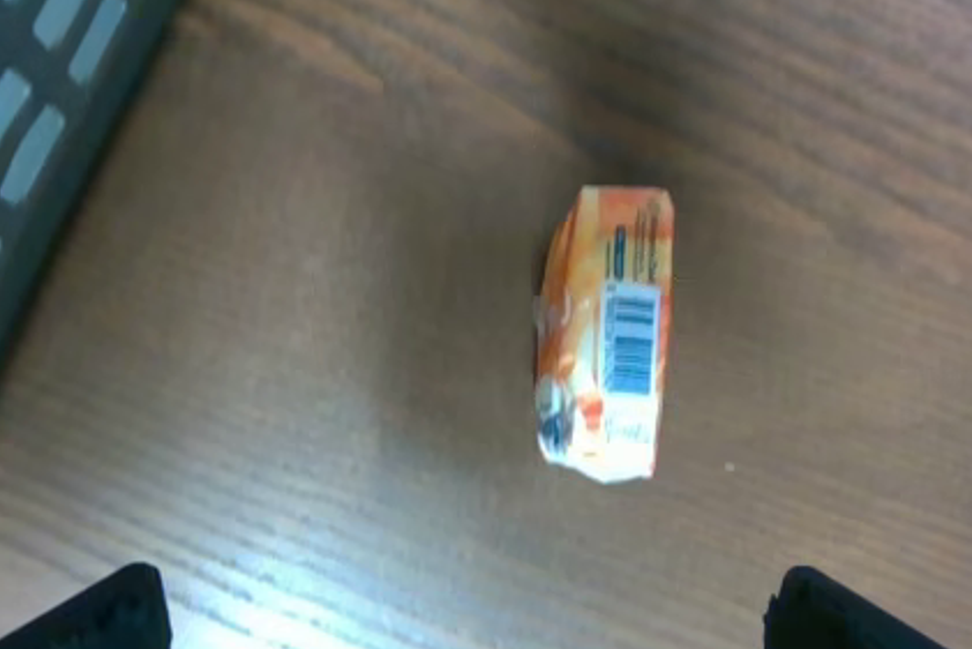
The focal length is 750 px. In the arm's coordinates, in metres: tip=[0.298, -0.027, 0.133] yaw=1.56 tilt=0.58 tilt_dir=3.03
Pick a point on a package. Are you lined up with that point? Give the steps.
Package: at (603, 310)
Spot straight below the gripper: (426, 504)
Gap right in the image ~ 0.043 m
Gap up in the image ~ 0.054 m
Image right, in the arm's axes = (cos(yaw), sin(yaw)) = (cos(1.56), sin(1.56)) = (0.011, 1.000)
Image up, in the arm's axes = (-sin(yaw), cos(yaw)) = (-1.000, 0.011)
Move = gap right * image right + gap up * image up = 0.043 * (0.011, 1.000) + 0.054 * (-1.000, 0.011) = (-0.054, 0.044) m
Goal = tip + move = (0.298, -0.027) + (-0.054, 0.044) = (0.244, 0.017) m
Length of the move = sqrt((-0.054)**2 + 0.044**2) = 0.070 m
Lined up (within 0.02 m)? 0.070 >= 0.02, so no
